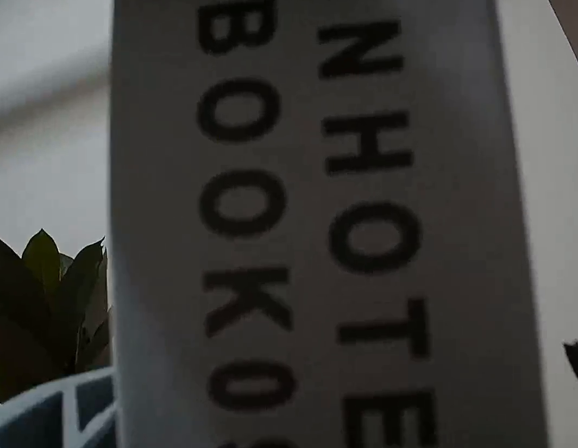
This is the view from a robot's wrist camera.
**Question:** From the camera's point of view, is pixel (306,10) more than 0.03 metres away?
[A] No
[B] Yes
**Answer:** B

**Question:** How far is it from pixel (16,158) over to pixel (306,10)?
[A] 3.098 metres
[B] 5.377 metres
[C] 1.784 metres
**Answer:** C

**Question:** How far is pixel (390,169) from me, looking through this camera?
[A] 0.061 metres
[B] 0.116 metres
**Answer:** A

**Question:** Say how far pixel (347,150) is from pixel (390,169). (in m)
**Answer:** 0.006 metres.

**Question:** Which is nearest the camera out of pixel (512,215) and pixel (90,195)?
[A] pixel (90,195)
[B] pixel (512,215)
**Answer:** B

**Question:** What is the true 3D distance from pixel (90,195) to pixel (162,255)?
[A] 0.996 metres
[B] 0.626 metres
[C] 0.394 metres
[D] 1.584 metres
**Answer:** D

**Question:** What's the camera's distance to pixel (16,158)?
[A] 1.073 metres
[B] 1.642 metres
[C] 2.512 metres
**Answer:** B

